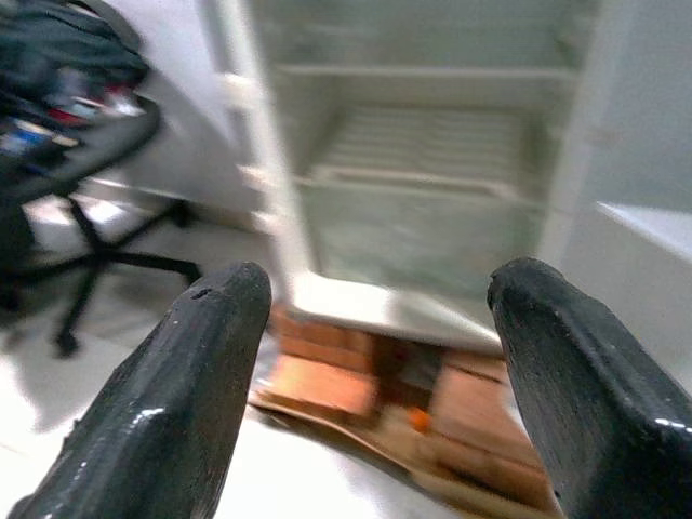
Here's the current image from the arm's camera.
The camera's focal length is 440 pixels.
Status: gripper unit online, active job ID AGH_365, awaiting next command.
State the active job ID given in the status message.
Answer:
The active job ID is AGH_365.
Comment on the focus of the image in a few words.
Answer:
Blurry background, sharper gripper fingers.
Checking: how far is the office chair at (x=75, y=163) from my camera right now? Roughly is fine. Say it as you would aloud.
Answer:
Eighty-seven centimetres
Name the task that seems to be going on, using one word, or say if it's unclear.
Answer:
Unclear
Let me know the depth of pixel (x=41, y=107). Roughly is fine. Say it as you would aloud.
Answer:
Eighty-eight centimetres
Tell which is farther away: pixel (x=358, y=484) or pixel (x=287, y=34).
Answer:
Pixel (x=358, y=484)
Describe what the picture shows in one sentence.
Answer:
Two dark gripper fingers are in front of an open, empty-looking fridge raised on reddish-brown blocks, with a black swivel chair holding a pile of items to the left.
